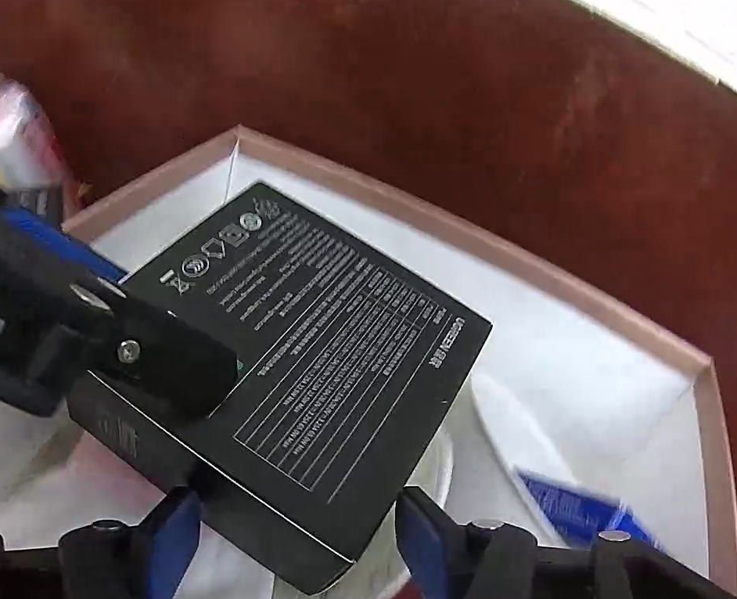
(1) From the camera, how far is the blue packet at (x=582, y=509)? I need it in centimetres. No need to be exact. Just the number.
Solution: 18
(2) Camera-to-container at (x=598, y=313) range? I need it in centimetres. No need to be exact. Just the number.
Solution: 26
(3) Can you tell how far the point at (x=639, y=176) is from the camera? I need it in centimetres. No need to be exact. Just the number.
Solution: 24
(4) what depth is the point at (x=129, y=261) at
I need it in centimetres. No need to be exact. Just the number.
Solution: 22
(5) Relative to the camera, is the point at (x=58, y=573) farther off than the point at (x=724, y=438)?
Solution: No.
